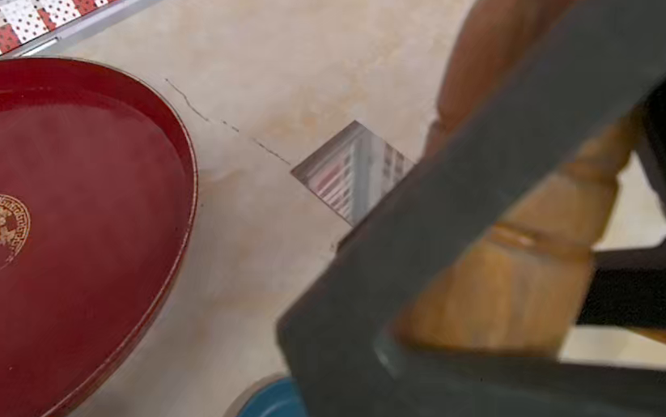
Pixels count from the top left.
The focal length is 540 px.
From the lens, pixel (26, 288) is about 356 millimeters away.
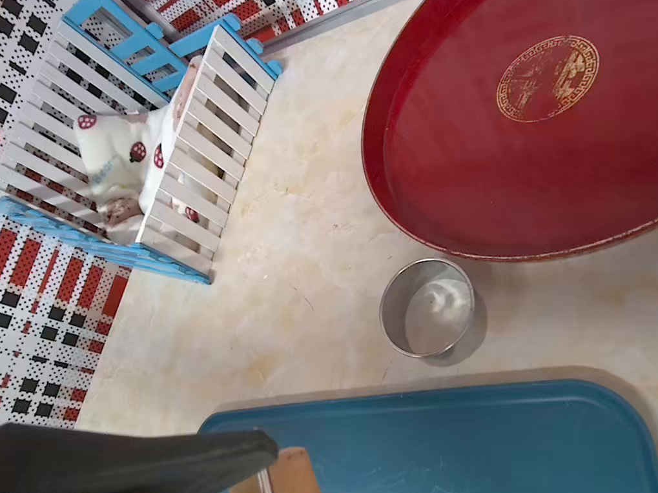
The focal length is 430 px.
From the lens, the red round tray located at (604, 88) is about 344 millimeters away.
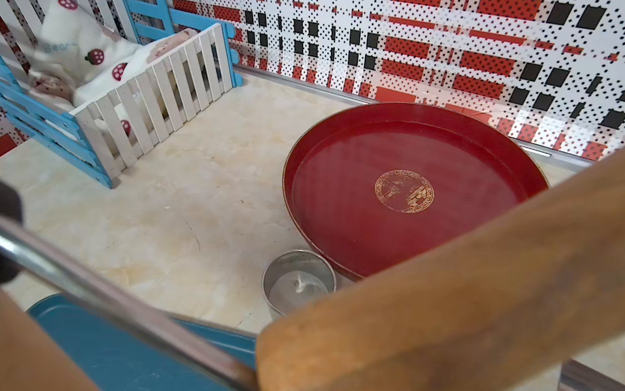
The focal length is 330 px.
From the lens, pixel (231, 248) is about 377 millimeters away.
